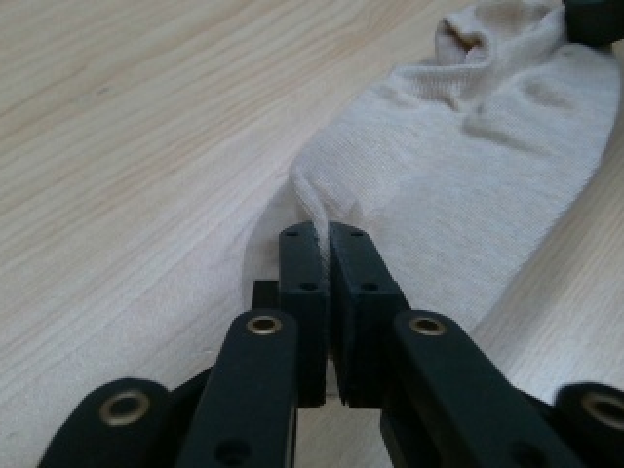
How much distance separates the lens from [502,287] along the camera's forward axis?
10.1 centimetres

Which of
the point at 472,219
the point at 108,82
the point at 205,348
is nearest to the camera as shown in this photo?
the point at 472,219

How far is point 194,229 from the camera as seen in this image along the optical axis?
15.7 centimetres

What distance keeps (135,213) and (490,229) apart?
0.403 ft

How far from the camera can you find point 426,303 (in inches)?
3.89

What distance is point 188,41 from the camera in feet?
0.69

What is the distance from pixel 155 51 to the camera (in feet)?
0.67

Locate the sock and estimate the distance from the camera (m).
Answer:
[459,147], 0.139 m

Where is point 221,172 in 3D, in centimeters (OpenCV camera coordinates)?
(-3.8, -2.5, 17.1)

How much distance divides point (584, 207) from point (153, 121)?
0.605ft

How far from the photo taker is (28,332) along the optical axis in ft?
0.43

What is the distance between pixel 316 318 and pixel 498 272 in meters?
0.05

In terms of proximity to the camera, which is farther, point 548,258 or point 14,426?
point 548,258

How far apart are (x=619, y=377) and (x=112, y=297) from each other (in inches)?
6.72

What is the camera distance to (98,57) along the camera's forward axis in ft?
0.66

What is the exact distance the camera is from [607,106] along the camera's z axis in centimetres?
15.4

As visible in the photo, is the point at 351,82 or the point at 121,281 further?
the point at 351,82

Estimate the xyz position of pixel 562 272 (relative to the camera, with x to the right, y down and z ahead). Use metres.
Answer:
(0.092, 0.014, 0.163)
